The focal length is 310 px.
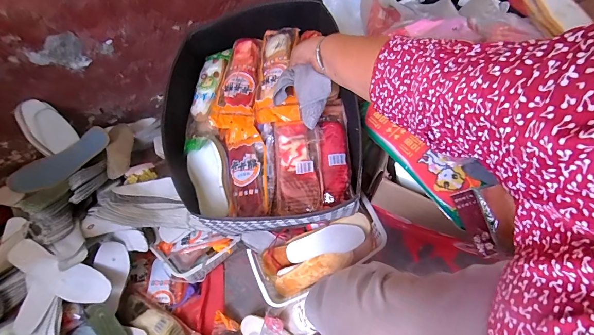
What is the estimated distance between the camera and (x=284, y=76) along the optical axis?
568mm

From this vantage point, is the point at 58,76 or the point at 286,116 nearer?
the point at 286,116

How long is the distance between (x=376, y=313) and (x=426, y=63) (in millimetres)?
253

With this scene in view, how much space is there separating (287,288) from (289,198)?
247 mm

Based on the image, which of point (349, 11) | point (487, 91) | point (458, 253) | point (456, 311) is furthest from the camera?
point (349, 11)

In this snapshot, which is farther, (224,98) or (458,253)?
(458,253)

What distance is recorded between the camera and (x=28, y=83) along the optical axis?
736mm

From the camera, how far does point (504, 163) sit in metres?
0.254

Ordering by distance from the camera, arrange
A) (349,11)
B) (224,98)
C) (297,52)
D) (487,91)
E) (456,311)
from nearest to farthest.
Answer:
(487,91) < (456,311) < (297,52) < (224,98) < (349,11)

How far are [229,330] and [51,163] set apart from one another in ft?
1.979

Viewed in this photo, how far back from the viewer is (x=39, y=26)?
65.8 cm

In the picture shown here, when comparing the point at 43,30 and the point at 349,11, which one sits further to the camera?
the point at 349,11

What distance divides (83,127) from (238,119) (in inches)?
22.15

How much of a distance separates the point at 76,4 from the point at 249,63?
38.7 cm

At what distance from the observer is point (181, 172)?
563 mm

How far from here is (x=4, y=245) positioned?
70.7cm

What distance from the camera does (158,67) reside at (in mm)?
879

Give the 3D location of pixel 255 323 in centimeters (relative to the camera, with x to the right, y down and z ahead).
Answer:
(-9.0, 34.1, 67.4)

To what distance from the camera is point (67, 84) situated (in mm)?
787

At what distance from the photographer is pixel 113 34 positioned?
0.742 m

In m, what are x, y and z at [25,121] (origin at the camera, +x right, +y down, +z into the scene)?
(-0.659, -0.111, 0.749)

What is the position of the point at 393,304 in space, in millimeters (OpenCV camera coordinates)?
(90, 128, 289)

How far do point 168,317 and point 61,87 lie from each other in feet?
2.061
